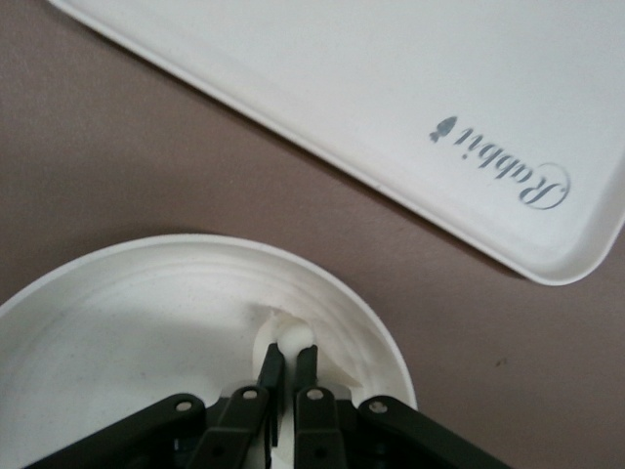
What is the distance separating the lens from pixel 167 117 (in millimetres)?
163

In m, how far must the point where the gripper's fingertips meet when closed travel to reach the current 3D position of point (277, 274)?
0.047

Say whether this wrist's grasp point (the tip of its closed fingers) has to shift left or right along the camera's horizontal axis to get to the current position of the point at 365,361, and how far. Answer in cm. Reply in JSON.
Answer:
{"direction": "right", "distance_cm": 3.4}

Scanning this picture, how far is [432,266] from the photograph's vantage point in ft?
0.644

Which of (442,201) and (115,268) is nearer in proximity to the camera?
(115,268)

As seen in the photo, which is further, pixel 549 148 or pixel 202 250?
pixel 549 148

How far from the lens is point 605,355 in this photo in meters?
0.228

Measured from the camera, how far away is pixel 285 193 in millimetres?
177

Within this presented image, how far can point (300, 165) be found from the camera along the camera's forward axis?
0.580 ft

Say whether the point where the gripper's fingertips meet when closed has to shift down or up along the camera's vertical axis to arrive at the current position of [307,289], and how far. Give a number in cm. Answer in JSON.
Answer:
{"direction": "up", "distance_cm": 3.9}

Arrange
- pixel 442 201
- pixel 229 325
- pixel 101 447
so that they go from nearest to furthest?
pixel 101 447 → pixel 229 325 → pixel 442 201

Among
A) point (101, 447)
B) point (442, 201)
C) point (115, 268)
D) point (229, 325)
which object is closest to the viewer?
point (101, 447)

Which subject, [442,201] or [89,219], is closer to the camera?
[89,219]

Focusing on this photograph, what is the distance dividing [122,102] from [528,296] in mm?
227

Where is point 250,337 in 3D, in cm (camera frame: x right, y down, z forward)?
(-3.0, 4.5, 17.3)

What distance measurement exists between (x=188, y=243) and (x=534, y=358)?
20.1 centimetres

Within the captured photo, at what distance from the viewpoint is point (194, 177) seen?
16.8 centimetres

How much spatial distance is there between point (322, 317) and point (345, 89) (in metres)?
0.106

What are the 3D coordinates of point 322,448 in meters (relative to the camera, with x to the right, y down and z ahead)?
(0.002, 0.048, 0.086)

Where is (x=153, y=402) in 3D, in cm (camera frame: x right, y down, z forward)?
(-7.3, 7.4, 16.9)

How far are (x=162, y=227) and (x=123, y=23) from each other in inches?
3.29

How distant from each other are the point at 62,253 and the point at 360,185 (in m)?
0.136

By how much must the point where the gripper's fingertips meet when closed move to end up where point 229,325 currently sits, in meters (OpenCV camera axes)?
(-0.028, -0.023, 0.005)

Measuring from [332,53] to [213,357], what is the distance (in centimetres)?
14.8

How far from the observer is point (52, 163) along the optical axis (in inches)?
6.13

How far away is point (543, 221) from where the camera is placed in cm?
20.8

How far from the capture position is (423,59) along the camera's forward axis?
181mm
